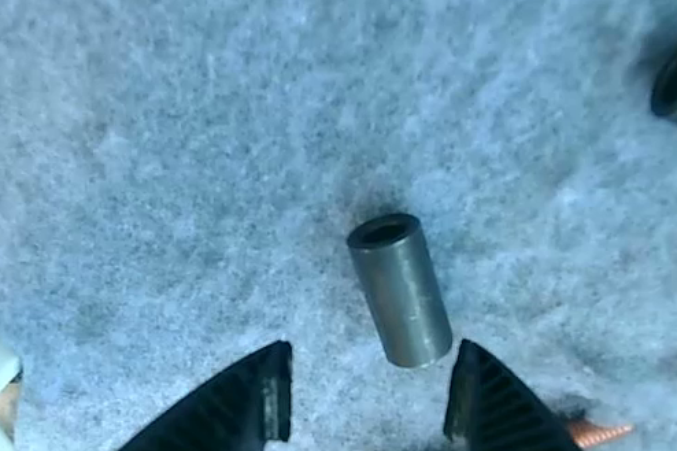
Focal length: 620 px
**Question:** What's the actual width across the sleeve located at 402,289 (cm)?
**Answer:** 1.7 centimetres

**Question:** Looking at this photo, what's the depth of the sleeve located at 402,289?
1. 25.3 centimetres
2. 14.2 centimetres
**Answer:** 2

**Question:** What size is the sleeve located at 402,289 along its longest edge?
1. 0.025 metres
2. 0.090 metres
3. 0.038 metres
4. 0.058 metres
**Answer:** 3

